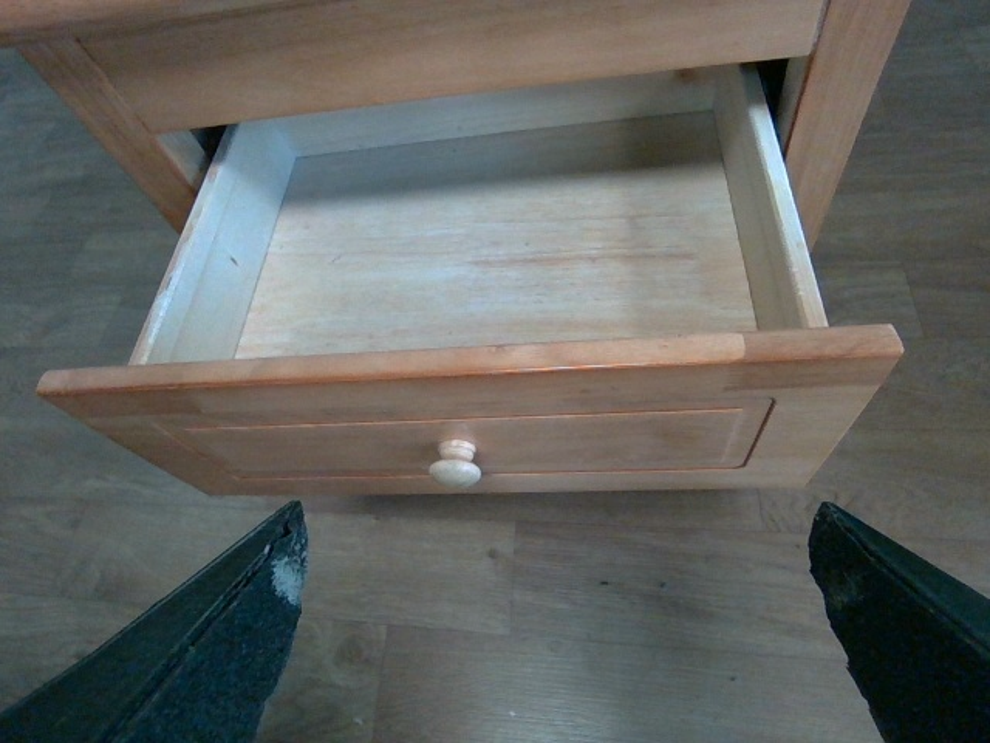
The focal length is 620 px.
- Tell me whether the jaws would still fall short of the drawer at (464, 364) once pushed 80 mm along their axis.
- yes
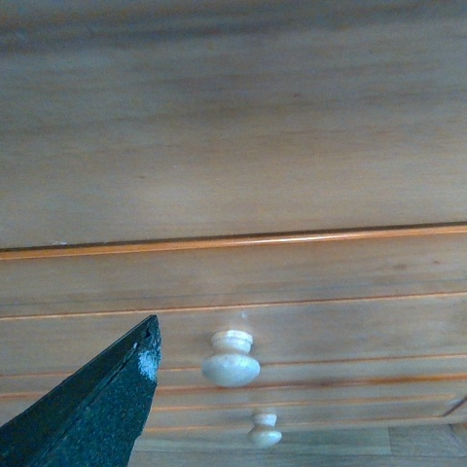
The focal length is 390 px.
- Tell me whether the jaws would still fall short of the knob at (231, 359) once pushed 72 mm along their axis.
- no
